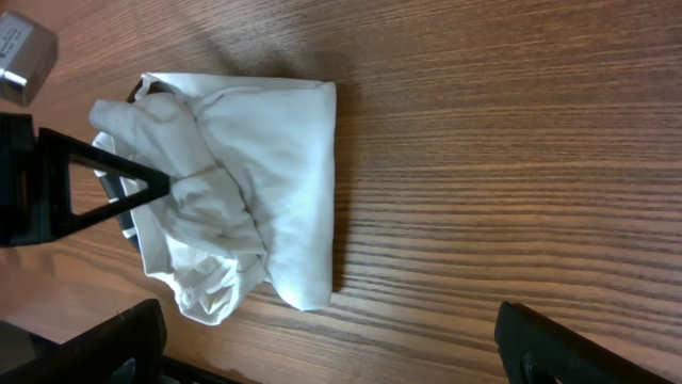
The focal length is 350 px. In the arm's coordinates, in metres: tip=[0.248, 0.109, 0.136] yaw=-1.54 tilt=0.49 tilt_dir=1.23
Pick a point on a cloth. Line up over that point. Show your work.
Cloth: at (236, 133)
Going straight down, the gripper lands at: (440, 193)
Offset right in the image ≈ -0.131 m
Offset up in the image ≈ 0.035 m
Image right, in the arm's axes = (cos(yaw), sin(yaw)) = (cos(-1.54), sin(-1.54)) = (0.031, -1.000)
Image up, in the arm's axes = (-sin(yaw), cos(yaw)) = (1.000, 0.031)
Move = offset right × image right + offset up × image up = -0.131 × (0.031, -1.000) + 0.035 × (1.000, 0.031) = (0.031, 0.132) m
Target = tip + move = (0.248, 0.109) + (0.031, 0.132) = (0.279, 0.241) m
Distance to move = √(0.031² + 0.132²) = 0.136 m
Lined up before the move (within 0.02 m)? 0.136 ≥ 0.02, so no
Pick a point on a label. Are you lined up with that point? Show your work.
Label: at (17, 31)
Going straight down, the gripper lands at: (440, 193)
Offset right in the image ≈ -0.211 m
Offset up in the image ≈ 0.093 m
Image right, in the arm's axes = (cos(yaw), sin(yaw)) = (cos(-1.54), sin(-1.54)) = (0.031, -1.000)
Image up, in the arm's axes = (-sin(yaw), cos(yaw)) = (1.000, 0.031)
Move = offset right × image right + offset up × image up = -0.211 × (0.031, -1.000) + 0.093 × (1.000, 0.031) = (0.086, 0.214) m
Target = tip + move = (0.248, 0.109) + (0.086, 0.214) = (0.334, 0.323) m
Distance to move = √(0.086² + 0.214²) = 0.231 m
Lined up (within 0.02 m)? 0.231 ≥ 0.02, so no
